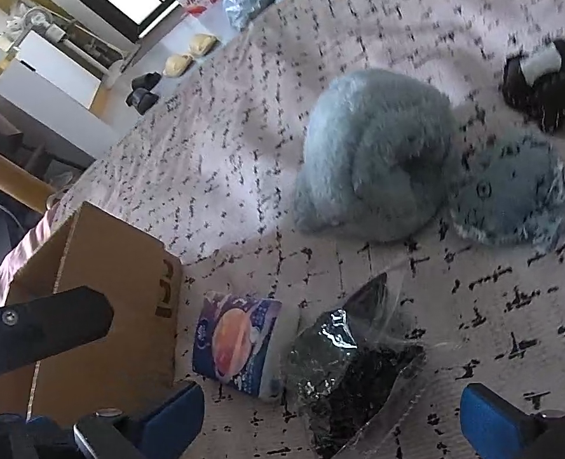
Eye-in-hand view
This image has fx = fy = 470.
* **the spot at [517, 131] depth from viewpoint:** 220 millimeters
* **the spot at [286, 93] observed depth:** 396 millimeters
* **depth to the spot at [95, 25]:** 2864 millimeters
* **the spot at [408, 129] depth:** 200 millimeters
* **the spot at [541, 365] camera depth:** 154 millimeters
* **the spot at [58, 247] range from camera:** 350 millimeters
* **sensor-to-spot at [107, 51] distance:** 2944 millimeters
